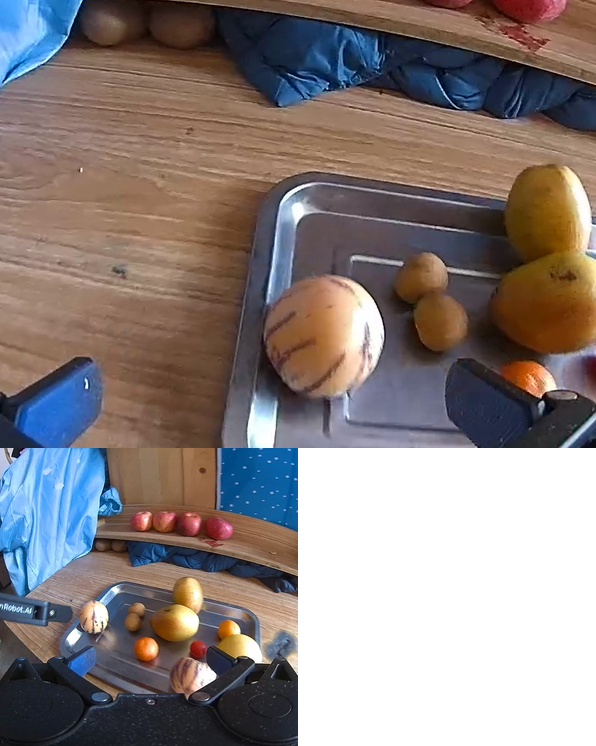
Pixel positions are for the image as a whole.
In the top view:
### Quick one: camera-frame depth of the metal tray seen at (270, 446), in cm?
About 22.4 cm.

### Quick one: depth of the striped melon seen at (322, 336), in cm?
About 21.3 cm.

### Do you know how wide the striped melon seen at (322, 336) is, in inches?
My estimate is 2.0 in.

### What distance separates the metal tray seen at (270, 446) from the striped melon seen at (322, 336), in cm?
I'd say 5.7 cm.

